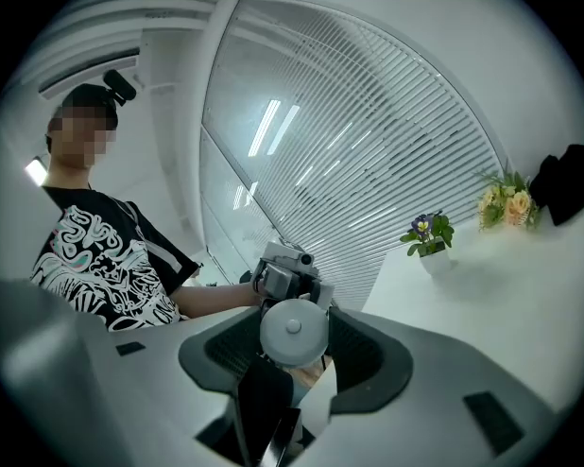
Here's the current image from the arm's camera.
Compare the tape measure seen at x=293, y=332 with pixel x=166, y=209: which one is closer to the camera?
The tape measure seen at x=293, y=332
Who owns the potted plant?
I can't tell from the photo who owns the potted plant.
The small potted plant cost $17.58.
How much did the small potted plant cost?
$17.58
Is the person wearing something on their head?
Yes, they have dark headwear on.
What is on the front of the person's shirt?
The black shirt has a bold white swirling pattern on its front.
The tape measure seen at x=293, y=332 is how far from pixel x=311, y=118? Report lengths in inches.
~27.2 inches
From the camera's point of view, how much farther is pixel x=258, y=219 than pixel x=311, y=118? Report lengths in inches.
~23.4 inches
